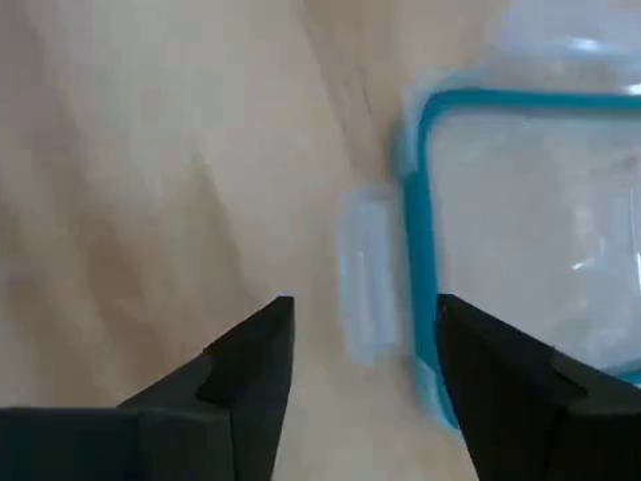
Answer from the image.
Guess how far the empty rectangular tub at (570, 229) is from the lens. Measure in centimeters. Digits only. 17.5
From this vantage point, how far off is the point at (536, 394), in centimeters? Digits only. 6.3
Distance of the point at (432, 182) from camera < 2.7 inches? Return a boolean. false
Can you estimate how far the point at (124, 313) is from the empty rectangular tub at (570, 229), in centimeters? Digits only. 16.7
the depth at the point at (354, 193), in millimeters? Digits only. 140
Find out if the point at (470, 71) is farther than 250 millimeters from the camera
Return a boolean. false
